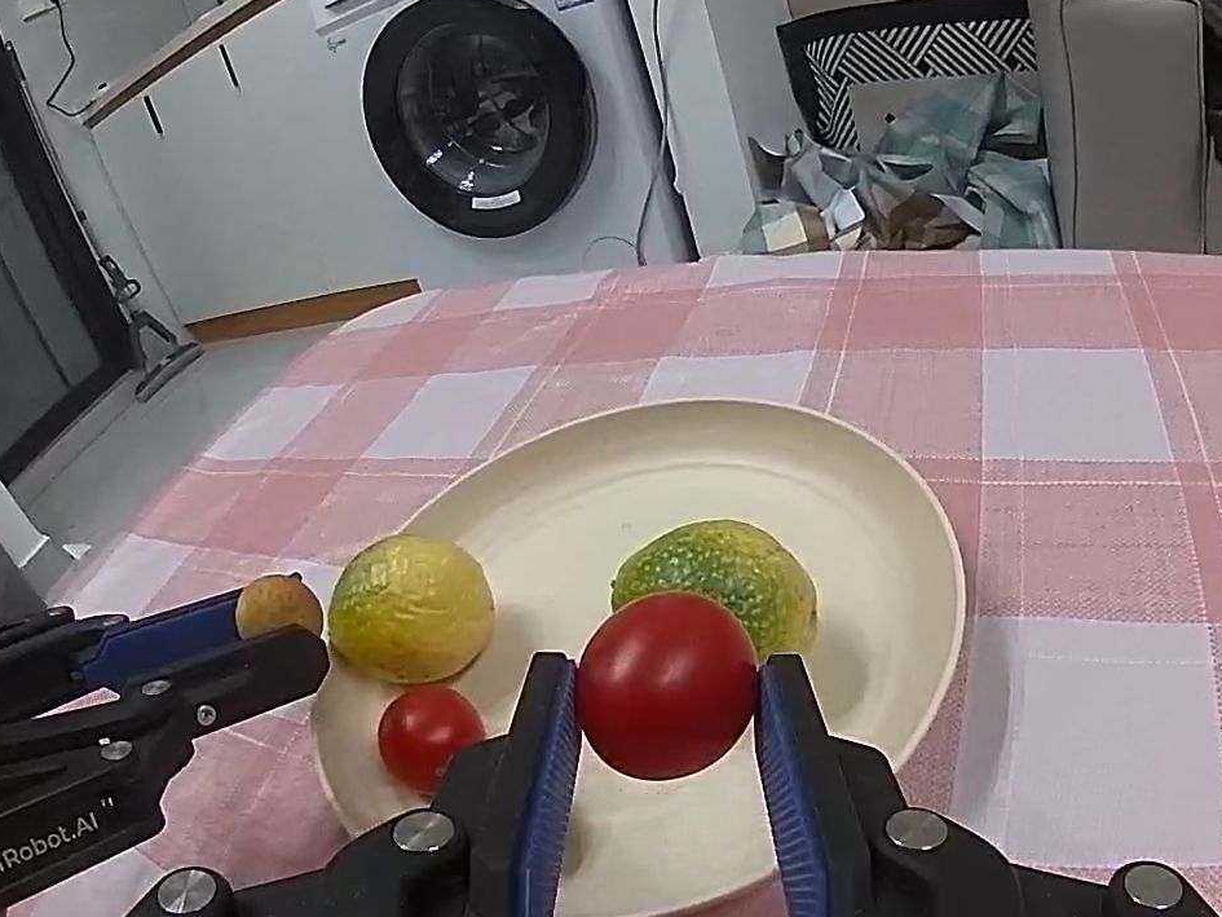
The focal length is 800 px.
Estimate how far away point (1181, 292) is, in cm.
31.3
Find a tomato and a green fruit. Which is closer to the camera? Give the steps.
Tomato: pixel (666, 682), depth ≈ 10.9 cm
Green fruit: pixel (731, 565), depth ≈ 19.0 cm
Comparison: 10.9 < 19.0
Answer: tomato
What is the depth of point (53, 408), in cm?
180.6
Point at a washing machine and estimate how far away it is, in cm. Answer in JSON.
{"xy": [480, 29], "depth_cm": 113.4}
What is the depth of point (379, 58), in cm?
121.8
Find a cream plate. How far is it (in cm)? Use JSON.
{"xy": [559, 507], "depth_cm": 29.6}
